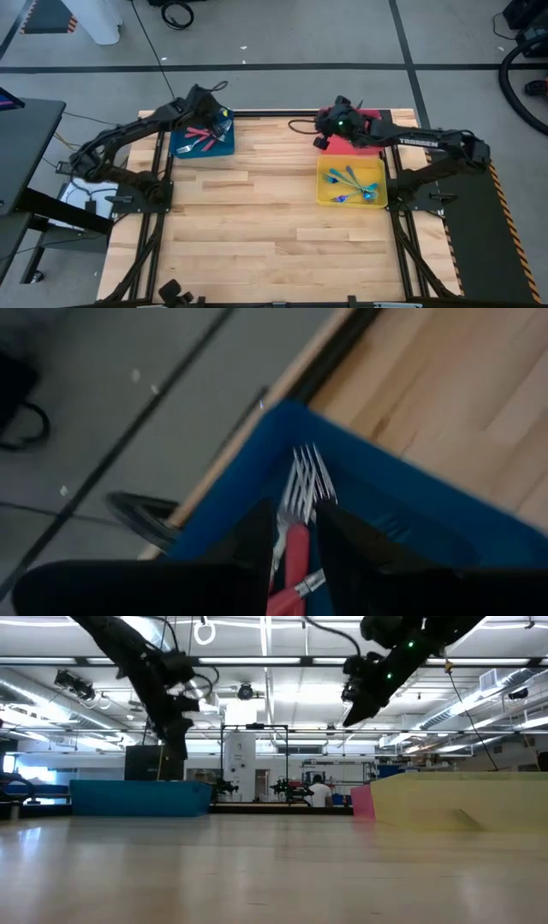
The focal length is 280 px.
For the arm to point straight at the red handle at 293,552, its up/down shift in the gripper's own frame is 8 centimeters down.
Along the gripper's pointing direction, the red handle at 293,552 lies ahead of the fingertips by 8 centimeters.
